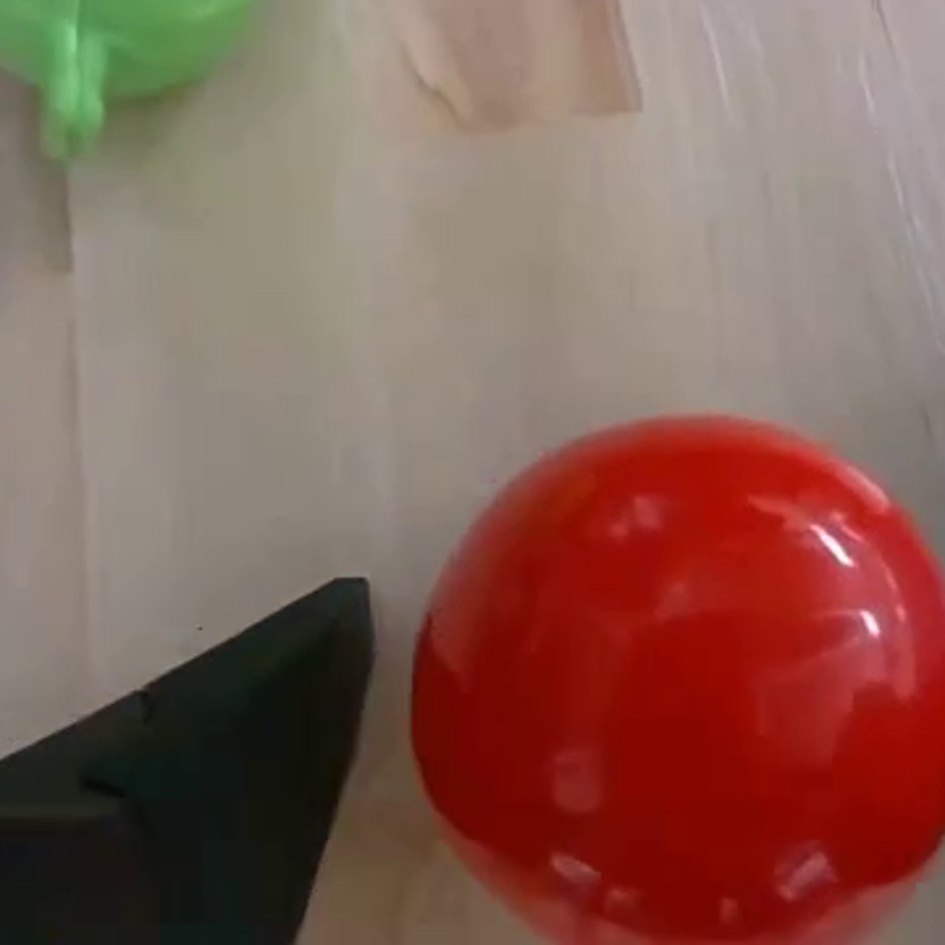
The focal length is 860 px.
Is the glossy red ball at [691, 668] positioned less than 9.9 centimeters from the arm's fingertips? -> Yes
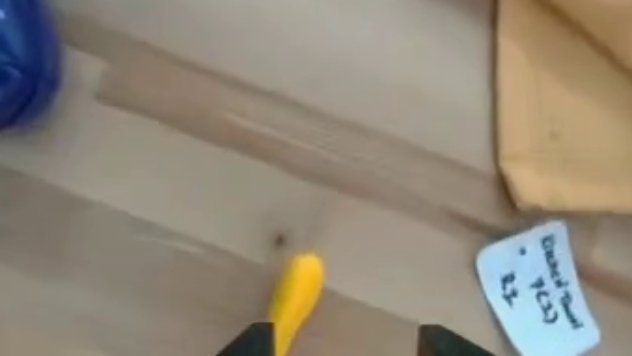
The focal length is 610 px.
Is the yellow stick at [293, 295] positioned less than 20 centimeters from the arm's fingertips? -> Yes
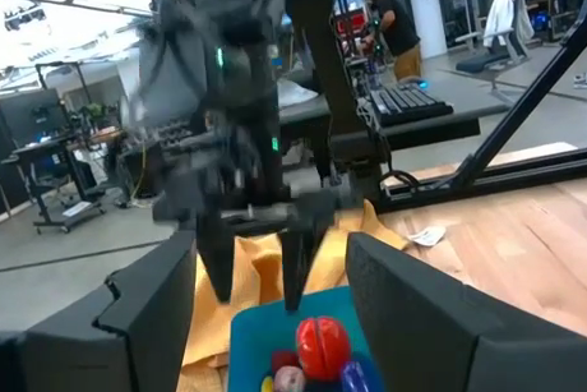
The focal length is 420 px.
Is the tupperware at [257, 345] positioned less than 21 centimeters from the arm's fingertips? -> No
